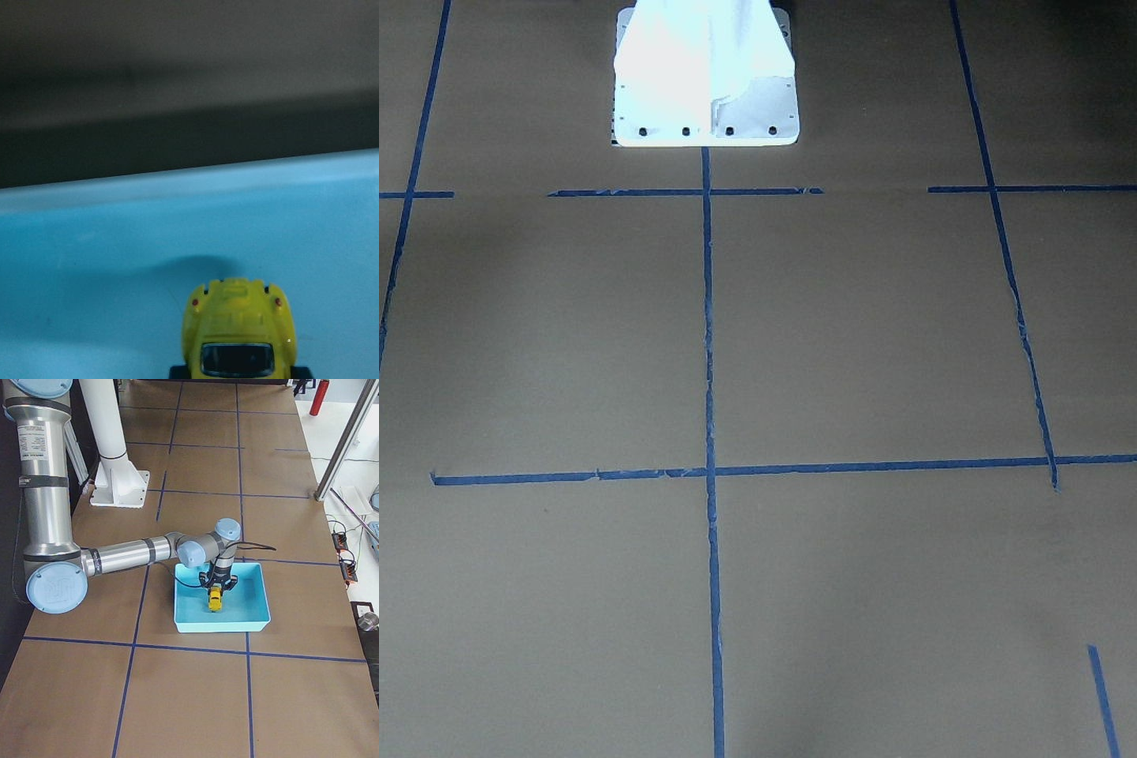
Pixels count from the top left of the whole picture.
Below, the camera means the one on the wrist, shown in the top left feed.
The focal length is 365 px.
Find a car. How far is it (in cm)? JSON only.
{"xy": [237, 332], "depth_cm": 12.4}
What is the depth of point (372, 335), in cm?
18.0
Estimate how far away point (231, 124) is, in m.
0.168
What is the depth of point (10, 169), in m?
0.177
